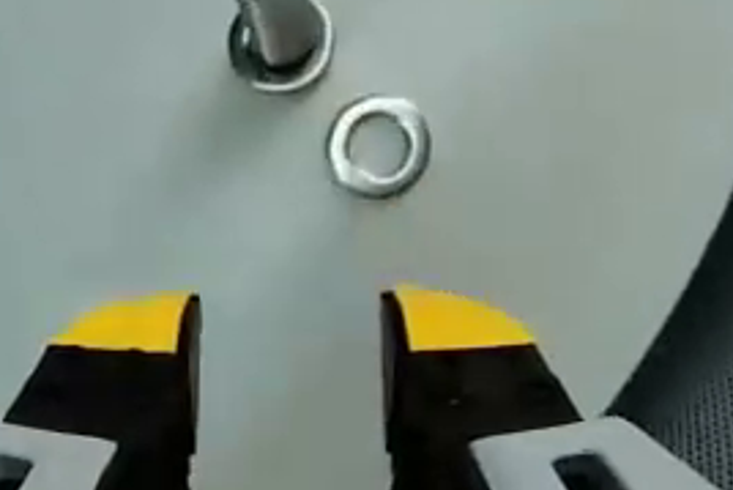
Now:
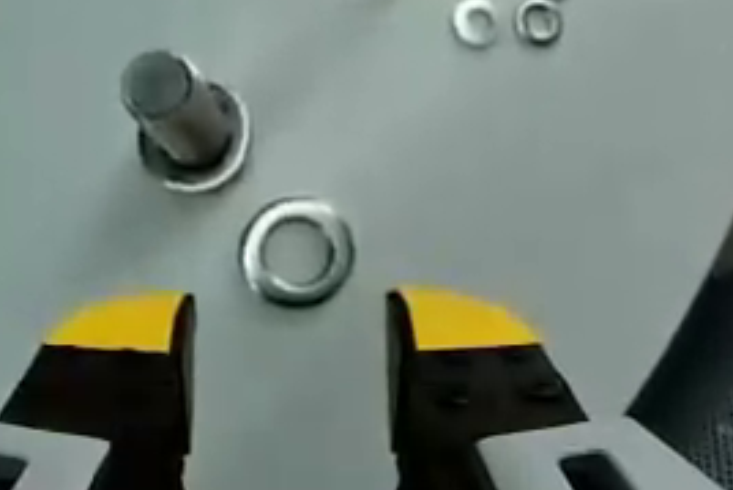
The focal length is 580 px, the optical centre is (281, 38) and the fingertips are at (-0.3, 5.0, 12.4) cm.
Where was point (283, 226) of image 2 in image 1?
[365, 121]
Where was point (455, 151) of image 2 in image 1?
[513, 50]
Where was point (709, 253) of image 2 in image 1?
out of view
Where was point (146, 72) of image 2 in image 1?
out of view
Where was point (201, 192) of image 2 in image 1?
[288, 92]
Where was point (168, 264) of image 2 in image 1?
[257, 163]
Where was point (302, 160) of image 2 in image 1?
[379, 59]
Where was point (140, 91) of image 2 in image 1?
out of view
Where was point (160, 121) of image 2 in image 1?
[265, 12]
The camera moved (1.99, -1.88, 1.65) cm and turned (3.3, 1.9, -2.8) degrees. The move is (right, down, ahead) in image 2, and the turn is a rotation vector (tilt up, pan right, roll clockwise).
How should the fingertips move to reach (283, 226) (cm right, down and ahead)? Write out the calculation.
Same point in image 1: (365, 121)
Lens distortion: too large to triangulate
Depth by eye ≈ 18.1 cm
Right of the camera ≈ 0.1 cm
Down from the camera ≈ 6.1 cm
Offset = (right, down, depth) − fingertips = (0.1, 6.1, 18.1) − (-0.3, 5.0, 12.4) = (0.4, 1.1, 5.7) cm
Between the fingers? no
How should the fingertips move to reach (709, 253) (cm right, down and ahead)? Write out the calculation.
Same point in image 1: out of view, so can't triangulate
Depth by eye ≈ 16.7 cm
Right of the camera ≈ 16.5 cm
Down from the camera ≈ 8.3 cm
Offset = (right, down, depth) − fingertips = (16.5, 8.3, 16.7) − (-0.3, 5.0, 12.4) = (16.8, 3.3, 4.3) cm
Between the fingers? no
